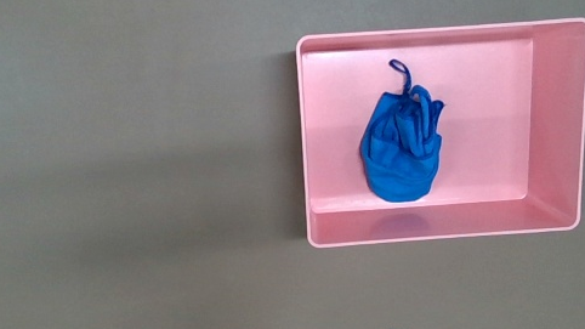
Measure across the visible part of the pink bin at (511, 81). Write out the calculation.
Physical size ≈ 33.2 cm
Edge pixels: (302, 142), (583, 124)
Apparent size = sqrt((583 - 302)^2 + (142 - 124)^2) = 282 px
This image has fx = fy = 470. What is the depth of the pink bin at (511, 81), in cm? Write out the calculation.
Distance from the camera = focal length * physical size / apparent size = 470 * 33.2 / 282 = 55.3 cm
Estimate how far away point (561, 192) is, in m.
0.575
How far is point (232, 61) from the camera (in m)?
0.602
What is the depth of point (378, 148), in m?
0.611
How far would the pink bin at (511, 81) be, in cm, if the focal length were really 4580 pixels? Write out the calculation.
Distance from the camera = focal length * physical size / apparent size = 4580 * 33.2 / 282 = 539.2 cm
